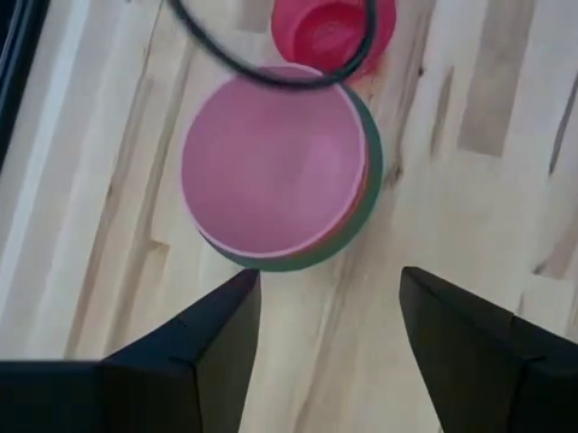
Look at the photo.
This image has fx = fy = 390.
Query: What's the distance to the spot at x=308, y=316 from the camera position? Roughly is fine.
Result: ~0.39 m
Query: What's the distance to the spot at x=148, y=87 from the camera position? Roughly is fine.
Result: ~0.44 m
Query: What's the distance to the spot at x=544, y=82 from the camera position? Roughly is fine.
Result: ~0.38 m
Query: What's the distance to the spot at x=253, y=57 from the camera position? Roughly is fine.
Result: ~0.42 m
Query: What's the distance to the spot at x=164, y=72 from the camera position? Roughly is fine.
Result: ~0.44 m
